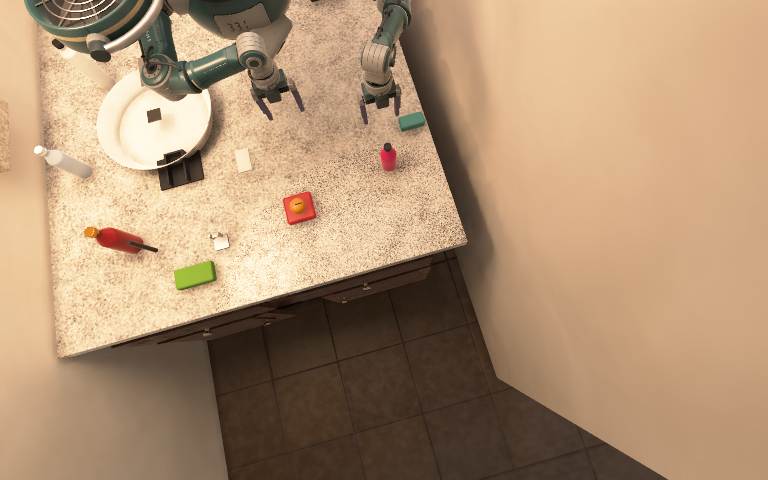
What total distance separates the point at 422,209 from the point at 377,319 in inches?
40.19

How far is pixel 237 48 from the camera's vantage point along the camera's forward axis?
77.2 centimetres

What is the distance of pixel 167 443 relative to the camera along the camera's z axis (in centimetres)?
156.7

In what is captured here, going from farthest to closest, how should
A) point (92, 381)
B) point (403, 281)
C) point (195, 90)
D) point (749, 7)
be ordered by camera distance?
point (403, 281), point (92, 381), point (195, 90), point (749, 7)

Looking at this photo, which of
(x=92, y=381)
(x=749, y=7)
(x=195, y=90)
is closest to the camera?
(x=749, y=7)

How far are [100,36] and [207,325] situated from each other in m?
1.032

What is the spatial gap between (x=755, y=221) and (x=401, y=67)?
1201 millimetres

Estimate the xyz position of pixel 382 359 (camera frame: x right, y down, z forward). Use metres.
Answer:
(-0.008, 0.667, 2.022)

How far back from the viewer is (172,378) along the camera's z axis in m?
1.715

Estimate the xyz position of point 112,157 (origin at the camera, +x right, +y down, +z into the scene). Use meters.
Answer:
(-0.951, -0.289, 1.268)

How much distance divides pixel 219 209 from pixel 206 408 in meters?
1.235

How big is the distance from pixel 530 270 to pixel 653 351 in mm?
458

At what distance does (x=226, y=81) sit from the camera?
54.76 inches

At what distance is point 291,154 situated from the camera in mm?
1307

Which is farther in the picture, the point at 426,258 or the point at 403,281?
the point at 403,281

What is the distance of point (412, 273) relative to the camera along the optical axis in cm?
157.0

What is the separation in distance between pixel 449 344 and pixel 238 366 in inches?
47.24

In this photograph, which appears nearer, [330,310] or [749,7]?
[749,7]

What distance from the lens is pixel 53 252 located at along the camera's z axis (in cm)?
127.4

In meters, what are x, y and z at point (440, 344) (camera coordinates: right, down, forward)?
(0.316, 0.584, 2.023)

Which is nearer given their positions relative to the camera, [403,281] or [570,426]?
[403,281]

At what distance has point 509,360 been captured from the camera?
160.2 centimetres

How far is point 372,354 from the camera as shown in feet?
6.662
